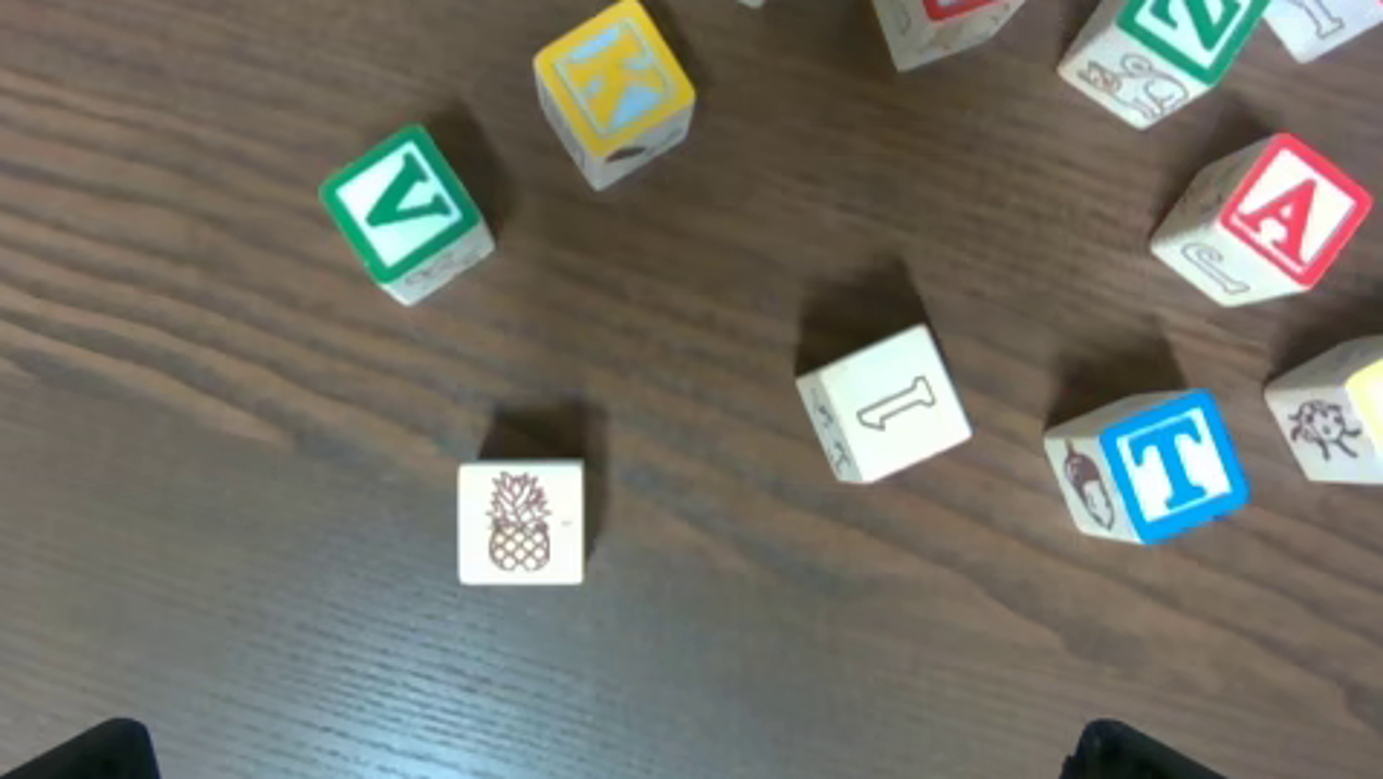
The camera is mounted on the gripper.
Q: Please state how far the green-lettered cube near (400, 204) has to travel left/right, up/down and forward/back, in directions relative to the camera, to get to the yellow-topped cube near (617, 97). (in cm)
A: right: 5.3 cm, up: 2.6 cm, forward: 0.0 cm
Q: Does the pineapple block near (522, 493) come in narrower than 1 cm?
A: no
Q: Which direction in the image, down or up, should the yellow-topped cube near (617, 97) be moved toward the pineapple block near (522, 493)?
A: down
